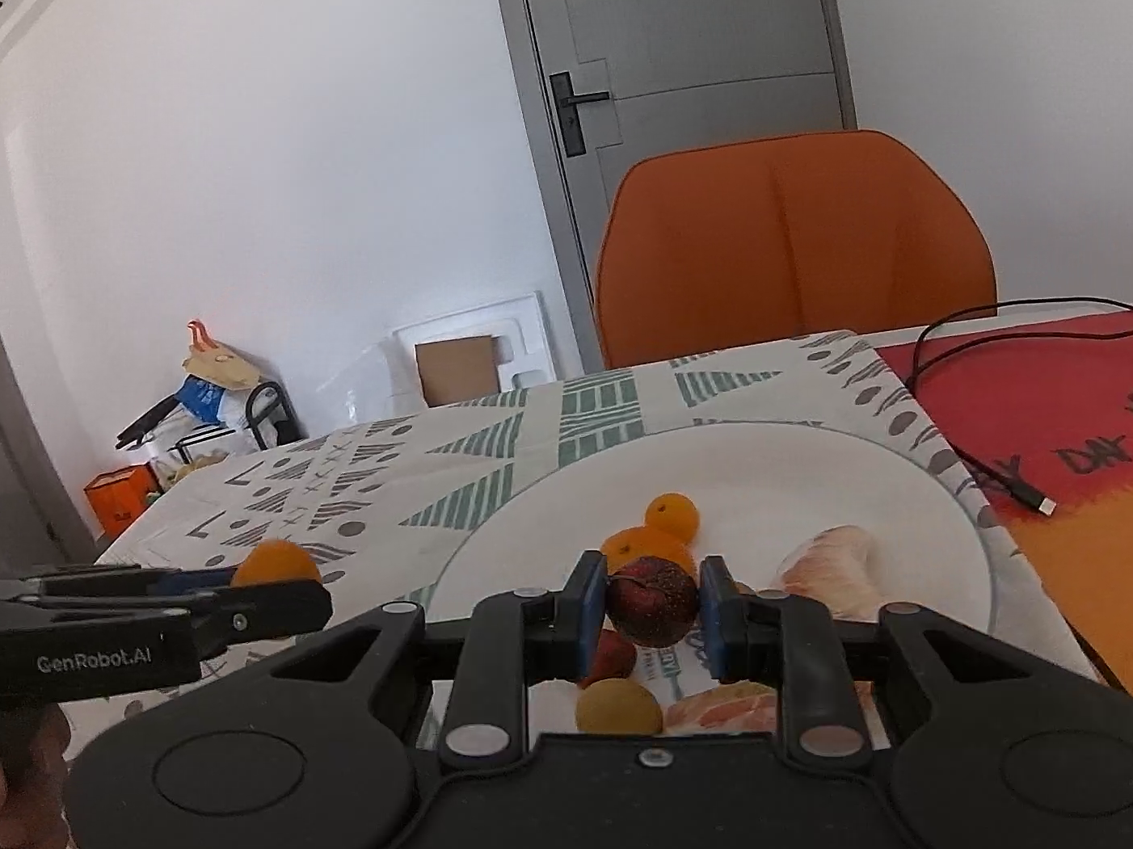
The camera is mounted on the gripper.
Would turning the camera right reduce the error in centring the white plate seen at (767, 485)?
(A) yes
(B) no
A
If you swept your gaze across the photo from one side edge to the other, which edge, right or left, should you start from to reach the white plate seen at (767, 485) as early as possible?
(A) left
(B) right
B
Would the orange seen at (672, 514) lead if the orange seen at (672, 514) and the dark red fruit seen at (650, 594) got reeled in toward the camera together?
(A) no
(B) yes
A
Would the orange seen at (672, 514) lead if the orange seen at (672, 514) and the dark red fruit seen at (650, 594) got reeled in toward the camera together?
(A) yes
(B) no
B
